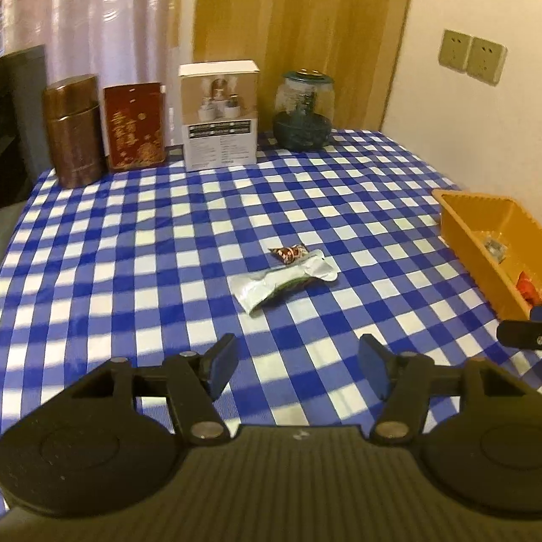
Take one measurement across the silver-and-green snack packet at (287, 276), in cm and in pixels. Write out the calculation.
Physical size ≈ 11.2 cm
Edge pixels: (235, 297), (328, 261)
Size in pixels = √((328 − 235)² + (297 − 261)²) = 100 px
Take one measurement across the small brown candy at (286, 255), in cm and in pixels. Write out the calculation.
Physical size ≈ 4.2 cm
Edge pixels: (275, 257), (309, 252)
Size in pixels = √((309 − 275)² + (257 − 252)²) = 34 px
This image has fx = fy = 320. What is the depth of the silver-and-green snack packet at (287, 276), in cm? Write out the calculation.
Depth = focal length × physical size ÷ size in pixels = 320 × 11.2 ÷ 100 = 35.8 cm
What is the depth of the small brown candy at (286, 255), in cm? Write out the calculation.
Depth = focal length × physical size ÷ size in pixels = 320 × 4.2 ÷ 34 = 39.5 cm
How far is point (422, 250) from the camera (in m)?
0.441
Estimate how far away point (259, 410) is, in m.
0.250
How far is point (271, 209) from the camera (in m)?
0.472
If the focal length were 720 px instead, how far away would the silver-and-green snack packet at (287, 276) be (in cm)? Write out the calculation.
Depth = focal length × physical size ÷ size in pixels = 720 × 11.2 ÷ 100 = 80.6 cm
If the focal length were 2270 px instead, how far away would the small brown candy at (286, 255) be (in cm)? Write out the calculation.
Depth = focal length × physical size ÷ size in pixels = 2270 × 4.2 ÷ 34 = 280.4 cm
